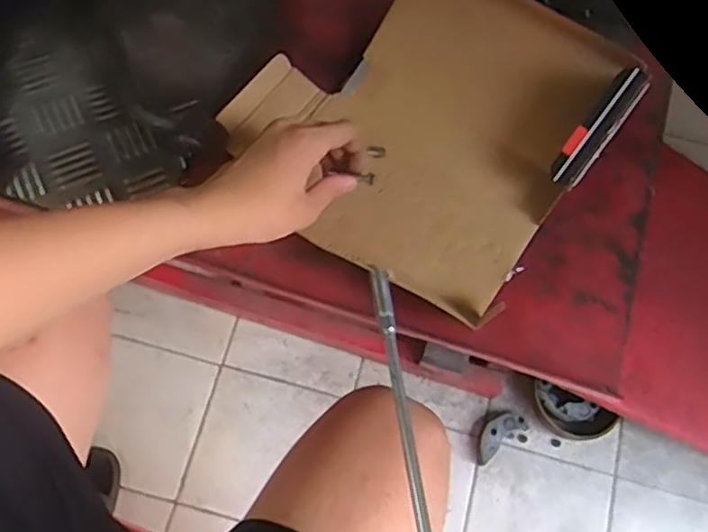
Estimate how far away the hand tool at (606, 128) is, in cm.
51.6
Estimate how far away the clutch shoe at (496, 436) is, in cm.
94.1
